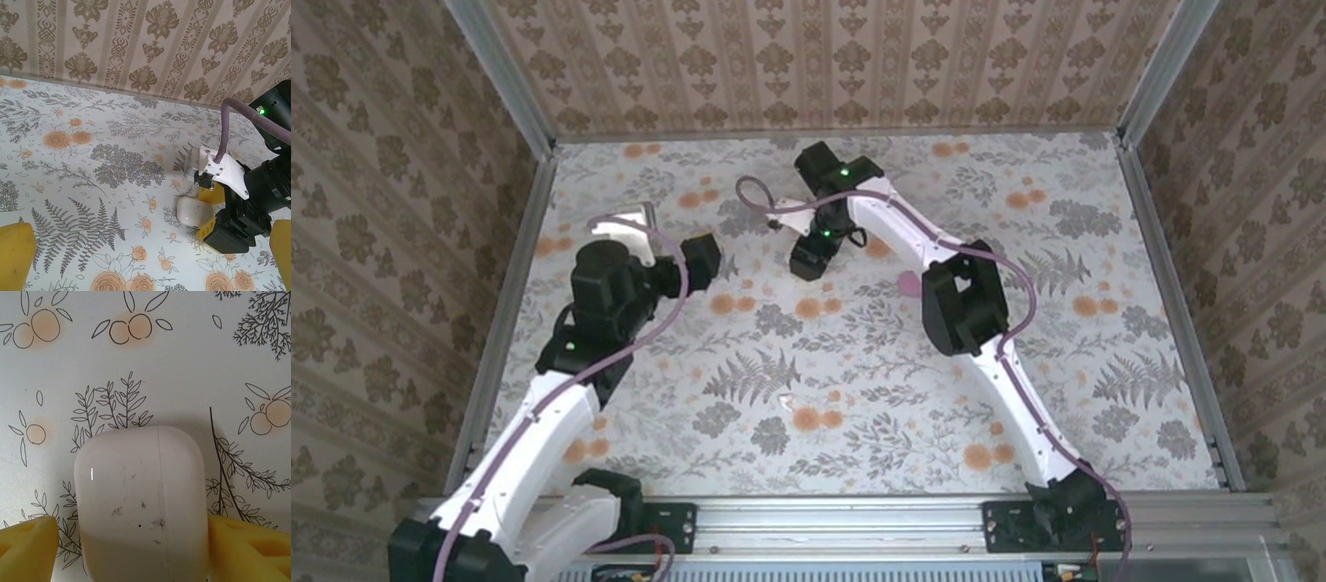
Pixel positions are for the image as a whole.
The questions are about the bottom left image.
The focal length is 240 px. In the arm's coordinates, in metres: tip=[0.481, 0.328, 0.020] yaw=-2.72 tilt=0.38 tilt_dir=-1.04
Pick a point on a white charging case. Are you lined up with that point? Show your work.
White charging case: at (140, 503)
Where the gripper would land: (130, 526)
Offset right in the picture ≈ 0.005 m
Offset up in the picture ≈ 0.015 m
Picture right, in the arm's axes = (cos(yaw), sin(yaw)) = (cos(-2.72), sin(-2.72)) = (-0.912, -0.409)
Picture up, in the arm's axes = (-sin(yaw), cos(yaw)) = (0.409, -0.912)
Move = offset right × picture right + offset up × picture up = 0.005 × (-0.912, -0.409) + 0.015 × (0.409, -0.912) = (0.002, -0.016) m
Goal = tip + move = (0.481, 0.328) + (0.002, -0.016) = (0.483, 0.312) m
Length of the move = √(0.002² + (-0.016)²) = 0.016 m
Lined up (within 0.02 m)? 0.016 < 0.02, so yes
